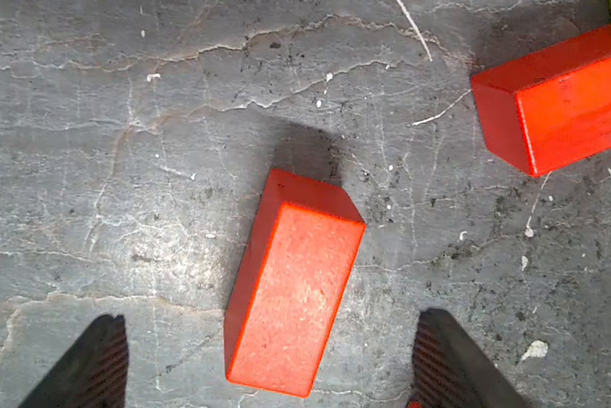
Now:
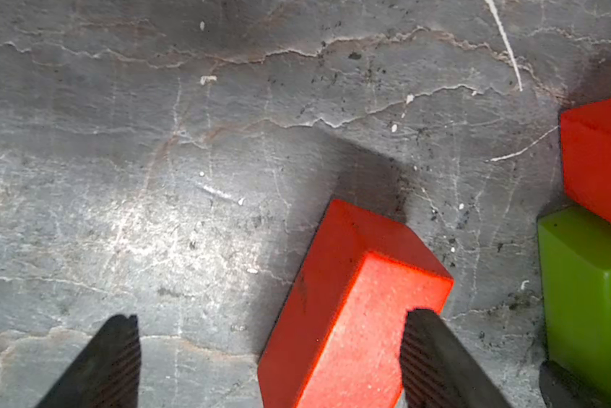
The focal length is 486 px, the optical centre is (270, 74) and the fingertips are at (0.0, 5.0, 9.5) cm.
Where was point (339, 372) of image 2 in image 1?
[273, 307]
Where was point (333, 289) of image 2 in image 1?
[264, 240]
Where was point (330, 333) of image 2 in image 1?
[262, 274]
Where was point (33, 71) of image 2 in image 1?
[13, 84]
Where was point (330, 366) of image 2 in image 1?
[264, 302]
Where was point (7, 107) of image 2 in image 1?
out of view
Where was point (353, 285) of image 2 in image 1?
[275, 232]
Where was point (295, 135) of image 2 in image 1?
[232, 117]
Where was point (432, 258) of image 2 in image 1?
[351, 209]
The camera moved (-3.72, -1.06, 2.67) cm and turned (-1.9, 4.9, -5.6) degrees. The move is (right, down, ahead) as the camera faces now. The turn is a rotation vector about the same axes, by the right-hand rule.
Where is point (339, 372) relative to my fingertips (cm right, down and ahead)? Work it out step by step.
Match in image 1: (273, 307)
Lens distortion: small
Corrected for the turn = (273, 307) rotated by (1.9, -4.9, 5.6) degrees = (210, 286)
Parallax in x = 210 - 339 = -129 px
Pixels from centre = 210 - 270 = -60 px
Depth = (focal length · move right - pixels from centre · move ahead) / parallax = (486 · (-3.72) - (-60) · 2.67) / (-129) = (-1807.92 - (-160.2)) / (-129) = -1647.72 / (-129) = 12.8 cm
Right of the camera ≈ 1.8 cm
Down from the camera ≈ 7.4 cm
From the fingertips = (right, down, depth) - fingertips = (1.8, 7.4, 12.8) - (0.0, 5.0, 9.5) = (1.8, 2.4, 3.3) cm
If I closed now, would that point be between the fingertips? no
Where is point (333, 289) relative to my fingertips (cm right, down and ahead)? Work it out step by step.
Match in image 1: (264, 240)
Lens distortion: small
Corrected for the turn = (264, 240) rotated by (1.9, -4.9, 5.6) degrees = (207, 220)
Parallax in x = 207 - 333 = -126 px
Pixels from centre = 207 - 270 = -63 px
Depth = (focal length · move right - pixels from centre · move ahead) / parallax = (486 · (-3.72) - (-63) · 2.67) / (-126) = (-1807.92 - (-168.21)) / (-126) = -1639.71 / (-126) = 13.0 cm
Right of the camera ≈ 1.7 cm
Down from the camera ≈ 5.4 cm
From the fingertips = (right, down, depth) - fingertips = (1.7, 5.4, 13.0) - (0.0, 5.0, 9.5) = (1.7, 0.4, 3.5) cm
If I closed now, would that point be between the fingertips? no
